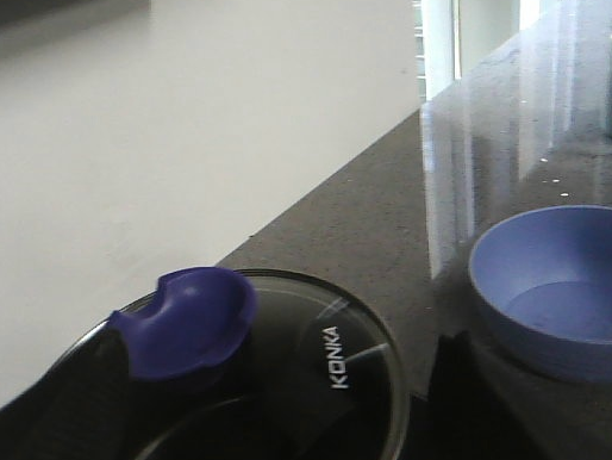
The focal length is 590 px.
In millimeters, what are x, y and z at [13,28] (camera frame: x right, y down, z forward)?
(-197, -136, 386)

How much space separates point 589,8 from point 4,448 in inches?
45.89

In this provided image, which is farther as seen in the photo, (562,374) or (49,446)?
(562,374)

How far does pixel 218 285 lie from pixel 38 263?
25.8 cm

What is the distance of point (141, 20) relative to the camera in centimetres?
45.9

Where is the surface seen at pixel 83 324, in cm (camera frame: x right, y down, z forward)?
(-18.6, 7.9, 49.0)

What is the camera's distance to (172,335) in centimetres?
23.6

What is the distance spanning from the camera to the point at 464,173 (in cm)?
65.2

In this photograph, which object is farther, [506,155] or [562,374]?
[506,155]

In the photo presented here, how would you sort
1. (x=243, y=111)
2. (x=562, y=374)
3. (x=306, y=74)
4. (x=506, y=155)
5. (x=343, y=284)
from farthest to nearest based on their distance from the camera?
(x=506, y=155), (x=306, y=74), (x=243, y=111), (x=343, y=284), (x=562, y=374)

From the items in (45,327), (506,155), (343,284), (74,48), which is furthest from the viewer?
(506,155)

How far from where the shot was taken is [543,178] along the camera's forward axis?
619 mm

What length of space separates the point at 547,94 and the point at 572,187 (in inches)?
9.09

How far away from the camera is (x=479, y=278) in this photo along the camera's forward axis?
0.435 metres

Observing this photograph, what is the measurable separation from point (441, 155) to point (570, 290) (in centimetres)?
26.6

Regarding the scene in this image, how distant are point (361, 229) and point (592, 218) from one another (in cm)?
21.0

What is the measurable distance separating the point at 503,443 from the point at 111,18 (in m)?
0.440

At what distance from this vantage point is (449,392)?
101 mm

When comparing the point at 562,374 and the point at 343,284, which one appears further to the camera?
the point at 343,284

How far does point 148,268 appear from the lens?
1.722 feet

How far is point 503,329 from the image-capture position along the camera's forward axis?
398 millimetres

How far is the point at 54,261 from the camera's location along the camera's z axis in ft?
1.483

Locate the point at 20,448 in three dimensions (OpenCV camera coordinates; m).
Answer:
(-0.034, 0.026, 0.071)
